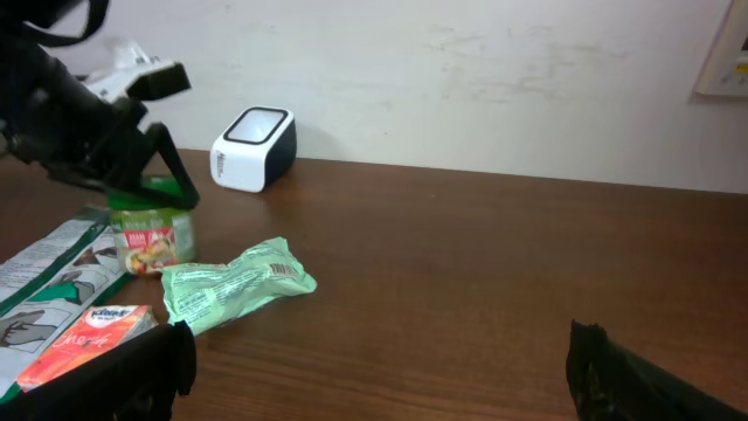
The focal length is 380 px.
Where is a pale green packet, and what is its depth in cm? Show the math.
Location: (214, 292)
Endpoints: (165, 305), (303, 268)
Size in the image = sqrt((303 - 165)^2 + (305 - 268)^2) = 143 px
Actual size ≈ 11.4 cm
Depth = focal length * actual size / size in the image = 380 * 11.4 / 143 = 30.3 cm
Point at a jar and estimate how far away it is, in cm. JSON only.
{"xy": [154, 239], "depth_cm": 34.1}
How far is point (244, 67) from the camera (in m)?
0.598
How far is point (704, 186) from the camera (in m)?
0.576
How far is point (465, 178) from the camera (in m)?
0.594
